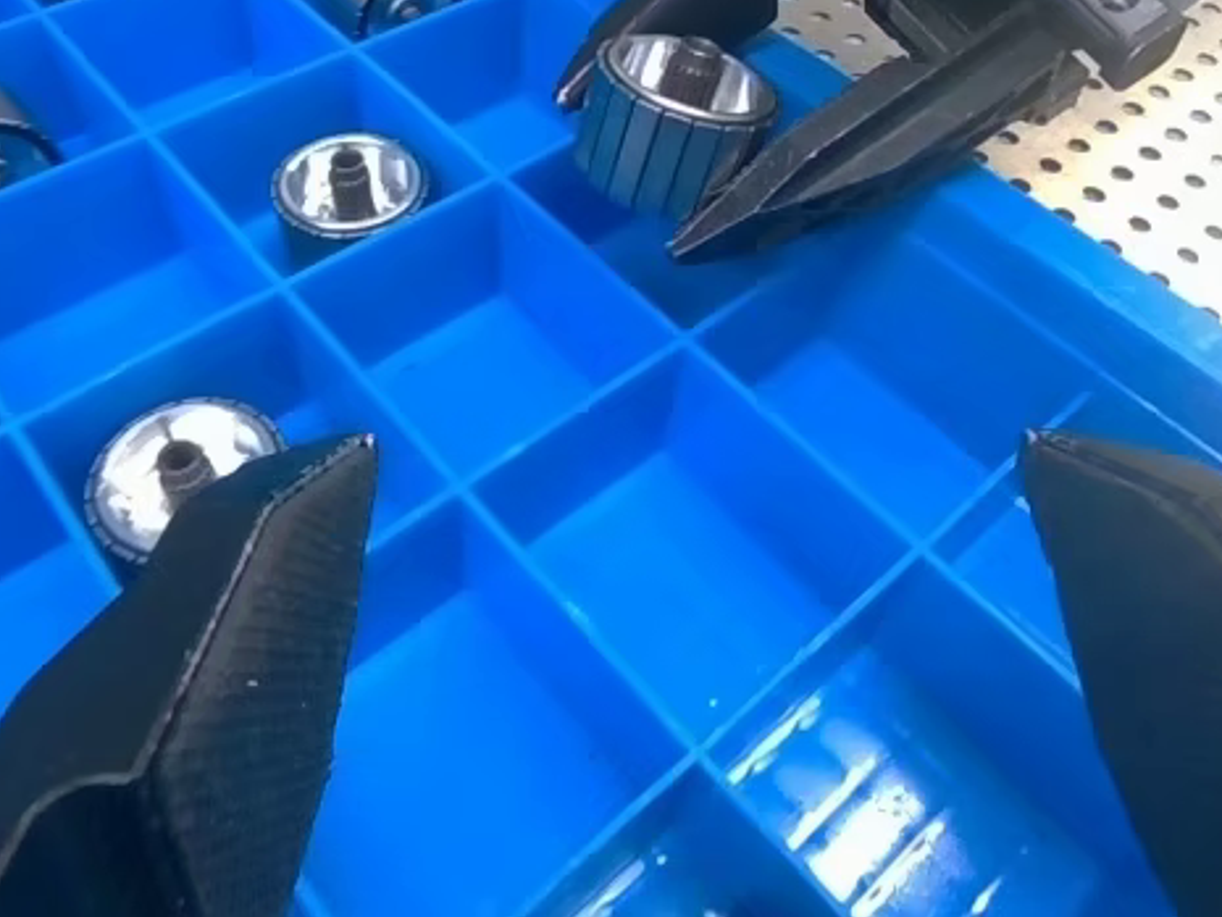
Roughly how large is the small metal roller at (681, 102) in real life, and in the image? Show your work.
Actual span ≈ 3.5 cm
Opposite edges: (651, 210), (699, 41)
Span in pixels = √((699 − 651)² + (210 − 41)²) = 176 px
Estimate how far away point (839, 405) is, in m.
0.222
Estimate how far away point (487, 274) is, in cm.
23.1
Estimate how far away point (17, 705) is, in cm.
6.4
